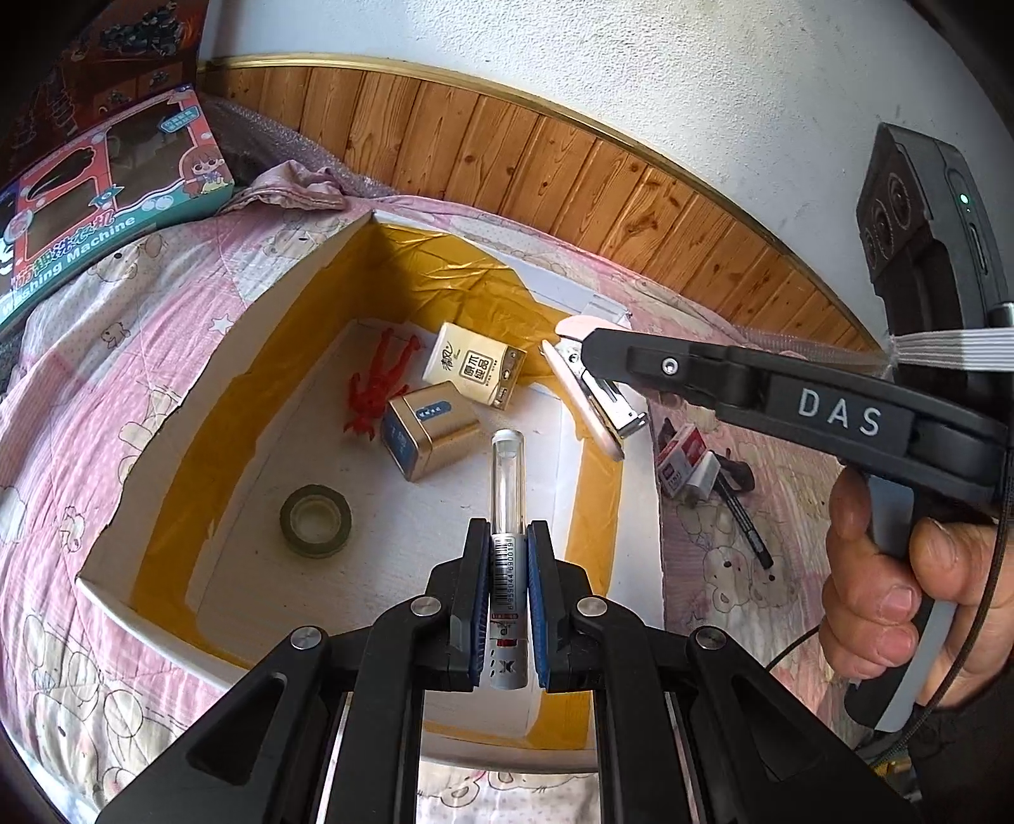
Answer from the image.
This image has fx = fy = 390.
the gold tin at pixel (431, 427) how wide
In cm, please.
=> About 6.8 cm.
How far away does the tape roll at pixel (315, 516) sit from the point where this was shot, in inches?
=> About 8.9 in.
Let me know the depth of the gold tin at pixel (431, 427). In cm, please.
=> About 25.2 cm.
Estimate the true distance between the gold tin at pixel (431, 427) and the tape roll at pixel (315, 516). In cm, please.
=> About 9.7 cm.
